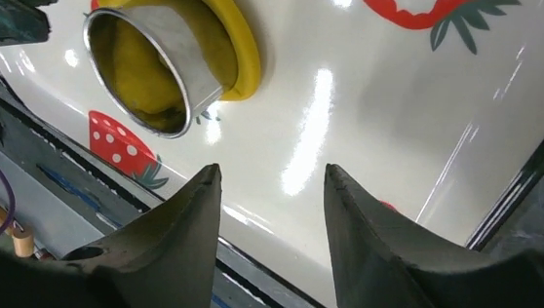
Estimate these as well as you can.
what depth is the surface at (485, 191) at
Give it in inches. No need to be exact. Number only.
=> 6
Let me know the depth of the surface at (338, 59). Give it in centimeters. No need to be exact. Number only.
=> 15
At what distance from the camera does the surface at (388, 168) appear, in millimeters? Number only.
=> 172
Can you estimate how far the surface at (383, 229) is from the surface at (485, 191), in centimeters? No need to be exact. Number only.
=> 8
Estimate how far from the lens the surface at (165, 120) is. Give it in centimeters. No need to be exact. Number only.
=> 19
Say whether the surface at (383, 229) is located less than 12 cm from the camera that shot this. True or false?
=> true
